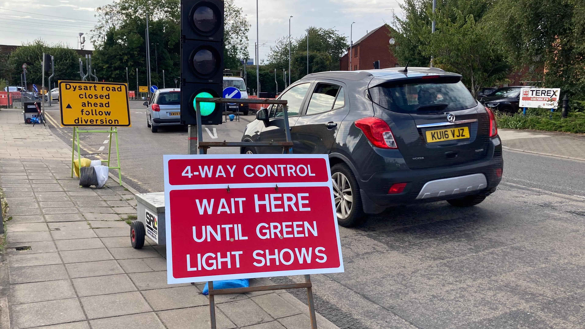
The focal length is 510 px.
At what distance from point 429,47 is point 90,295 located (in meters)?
21.6

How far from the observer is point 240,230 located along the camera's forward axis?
301cm

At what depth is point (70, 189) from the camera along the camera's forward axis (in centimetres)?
750

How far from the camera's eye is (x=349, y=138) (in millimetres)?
5426

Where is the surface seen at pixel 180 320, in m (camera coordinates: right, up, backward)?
(-0.71, -0.99, -3.24)

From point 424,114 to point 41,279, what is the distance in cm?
386

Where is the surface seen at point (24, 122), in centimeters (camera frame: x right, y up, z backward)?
(-1117, 175, -2120)

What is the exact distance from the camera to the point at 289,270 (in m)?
2.98

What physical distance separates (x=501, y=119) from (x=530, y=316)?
680 inches

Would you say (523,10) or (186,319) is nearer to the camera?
(186,319)

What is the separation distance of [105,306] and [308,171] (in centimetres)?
164

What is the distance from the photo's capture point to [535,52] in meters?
18.5

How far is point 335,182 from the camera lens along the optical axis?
5.73 metres

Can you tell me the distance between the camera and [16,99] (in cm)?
3775

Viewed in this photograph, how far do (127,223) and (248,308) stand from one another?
9.04ft

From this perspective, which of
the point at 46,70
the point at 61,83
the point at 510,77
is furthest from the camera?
the point at 510,77

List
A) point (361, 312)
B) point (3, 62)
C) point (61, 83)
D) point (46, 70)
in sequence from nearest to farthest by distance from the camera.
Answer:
point (361, 312) → point (61, 83) → point (46, 70) → point (3, 62)

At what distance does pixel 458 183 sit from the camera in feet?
17.5

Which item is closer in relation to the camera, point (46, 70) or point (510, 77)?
point (46, 70)

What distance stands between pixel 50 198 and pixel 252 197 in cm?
463

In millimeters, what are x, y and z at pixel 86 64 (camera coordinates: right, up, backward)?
(-23246, 11309, -57406)

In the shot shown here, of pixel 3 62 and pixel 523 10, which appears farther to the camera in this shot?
pixel 3 62

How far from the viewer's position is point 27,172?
8641 millimetres
